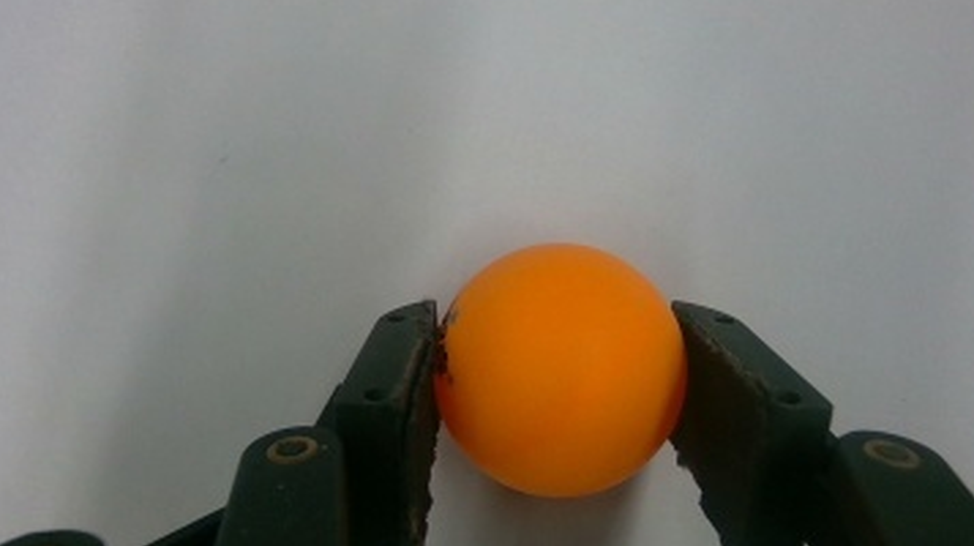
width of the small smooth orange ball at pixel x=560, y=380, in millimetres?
33 mm.

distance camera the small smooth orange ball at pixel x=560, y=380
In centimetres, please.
7 cm.

